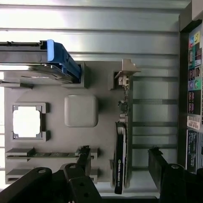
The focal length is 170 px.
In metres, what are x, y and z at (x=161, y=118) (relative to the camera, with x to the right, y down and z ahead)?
(0.106, 0.029, 0.286)

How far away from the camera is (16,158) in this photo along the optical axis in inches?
10.32

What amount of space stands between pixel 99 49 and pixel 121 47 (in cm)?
3.8

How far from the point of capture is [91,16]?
289 mm

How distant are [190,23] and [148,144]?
0.666ft

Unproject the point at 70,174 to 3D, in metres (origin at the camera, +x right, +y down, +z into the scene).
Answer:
(-0.017, 0.041, 0.094)

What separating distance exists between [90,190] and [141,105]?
0.744ft

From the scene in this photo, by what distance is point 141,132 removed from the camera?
28.8cm

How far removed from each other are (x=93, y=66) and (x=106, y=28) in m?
0.070

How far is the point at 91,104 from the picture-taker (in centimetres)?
14.5

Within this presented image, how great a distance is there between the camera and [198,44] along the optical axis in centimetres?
23.9

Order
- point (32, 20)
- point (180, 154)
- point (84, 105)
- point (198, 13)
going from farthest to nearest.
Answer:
point (32, 20) → point (180, 154) → point (198, 13) → point (84, 105)

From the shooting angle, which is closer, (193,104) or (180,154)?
(193,104)

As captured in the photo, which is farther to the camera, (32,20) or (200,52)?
(32,20)

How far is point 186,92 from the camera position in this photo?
0.880 feet

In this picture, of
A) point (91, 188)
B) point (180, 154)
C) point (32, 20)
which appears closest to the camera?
point (91, 188)

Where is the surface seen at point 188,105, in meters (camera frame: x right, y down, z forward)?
(0.143, 0.006, 0.266)

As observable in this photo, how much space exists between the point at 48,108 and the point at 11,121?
66 mm

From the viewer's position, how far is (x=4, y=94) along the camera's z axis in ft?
0.942

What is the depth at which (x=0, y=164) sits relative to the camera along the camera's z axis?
0.982 feet

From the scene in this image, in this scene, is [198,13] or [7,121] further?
[7,121]

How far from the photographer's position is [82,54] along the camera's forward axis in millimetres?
291

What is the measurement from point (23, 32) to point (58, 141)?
19.8 centimetres
